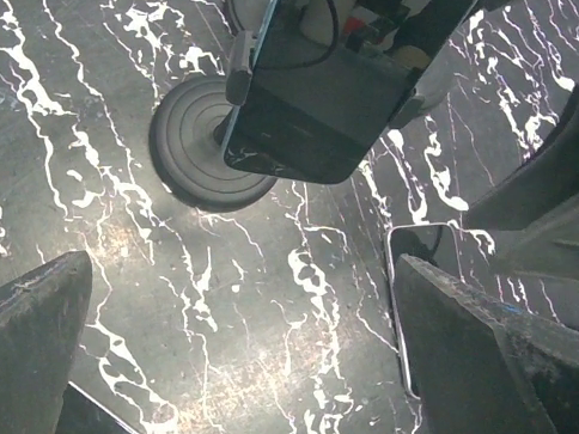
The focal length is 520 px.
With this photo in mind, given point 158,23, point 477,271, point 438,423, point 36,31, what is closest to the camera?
point 438,423

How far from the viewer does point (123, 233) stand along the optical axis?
38.3 cm

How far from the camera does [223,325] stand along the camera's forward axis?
15.76 inches

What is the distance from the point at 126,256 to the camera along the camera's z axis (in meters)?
0.381

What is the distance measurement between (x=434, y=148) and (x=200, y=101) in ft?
0.773

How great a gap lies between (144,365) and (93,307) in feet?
0.182

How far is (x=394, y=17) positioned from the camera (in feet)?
0.655

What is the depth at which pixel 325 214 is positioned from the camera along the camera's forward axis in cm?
45.2

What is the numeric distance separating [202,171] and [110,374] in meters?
0.166

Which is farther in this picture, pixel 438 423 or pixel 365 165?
pixel 365 165

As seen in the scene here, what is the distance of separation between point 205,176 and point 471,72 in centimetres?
31.4

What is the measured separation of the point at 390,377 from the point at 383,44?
318mm

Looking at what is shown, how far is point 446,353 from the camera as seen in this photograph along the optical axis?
115 mm

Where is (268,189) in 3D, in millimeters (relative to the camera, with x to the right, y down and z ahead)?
(-18, -23, 434)

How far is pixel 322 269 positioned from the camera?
0.442 m

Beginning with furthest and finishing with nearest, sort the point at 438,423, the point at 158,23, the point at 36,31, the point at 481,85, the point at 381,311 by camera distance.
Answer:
the point at 481,85 > the point at 381,311 > the point at 158,23 > the point at 36,31 > the point at 438,423

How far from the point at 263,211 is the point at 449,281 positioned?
316mm

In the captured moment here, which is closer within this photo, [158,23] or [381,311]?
[158,23]

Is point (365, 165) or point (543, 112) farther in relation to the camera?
point (543, 112)

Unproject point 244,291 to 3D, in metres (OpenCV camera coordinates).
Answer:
(-0.036, 0.059, 0.412)

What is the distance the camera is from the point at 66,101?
0.383 meters

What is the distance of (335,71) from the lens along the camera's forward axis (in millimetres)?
223

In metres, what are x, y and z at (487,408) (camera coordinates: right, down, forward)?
(0.035, 0.034, 0.097)
